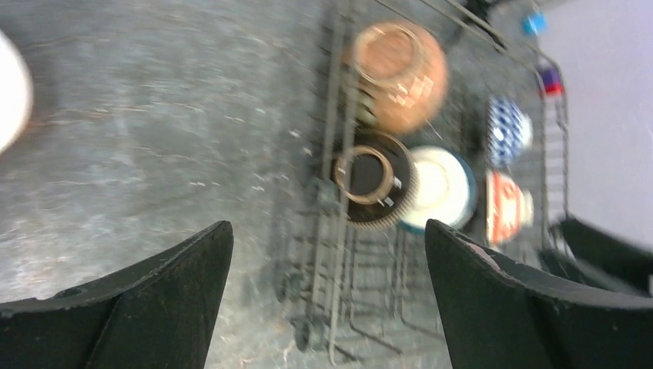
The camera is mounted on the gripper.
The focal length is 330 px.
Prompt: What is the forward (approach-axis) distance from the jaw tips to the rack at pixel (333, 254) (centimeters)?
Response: About 11.0 cm.

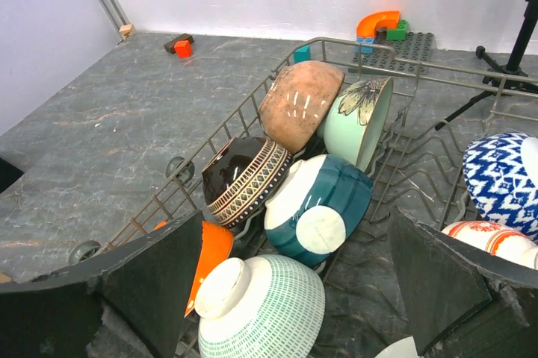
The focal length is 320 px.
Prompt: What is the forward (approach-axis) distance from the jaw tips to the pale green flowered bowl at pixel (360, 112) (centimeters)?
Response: About 16.8 cm.

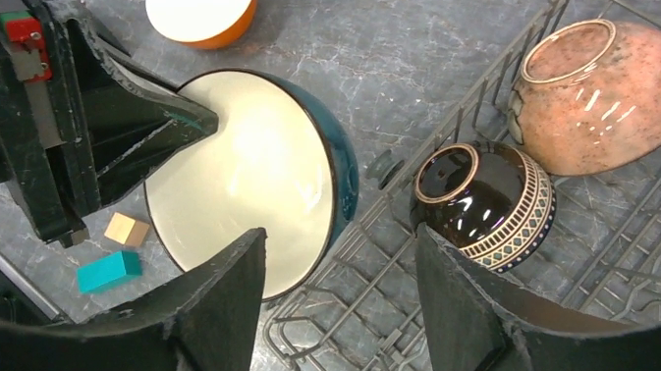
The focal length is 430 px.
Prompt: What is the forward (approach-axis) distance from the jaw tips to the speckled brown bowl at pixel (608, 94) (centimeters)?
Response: About 13.9 cm.

